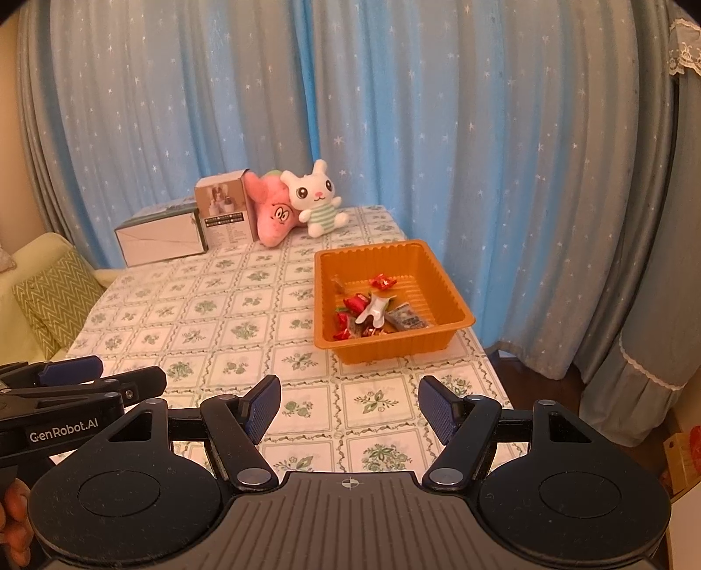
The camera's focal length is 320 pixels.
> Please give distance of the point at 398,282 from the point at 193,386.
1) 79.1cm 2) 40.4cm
2
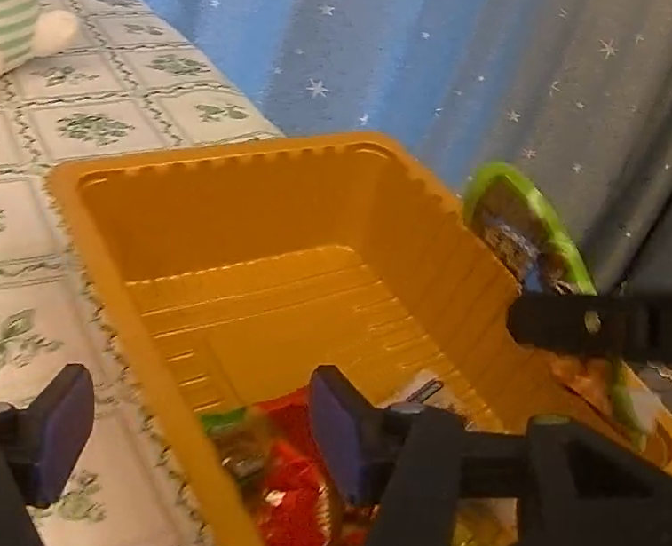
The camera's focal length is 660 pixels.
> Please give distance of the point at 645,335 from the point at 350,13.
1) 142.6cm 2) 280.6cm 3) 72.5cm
3
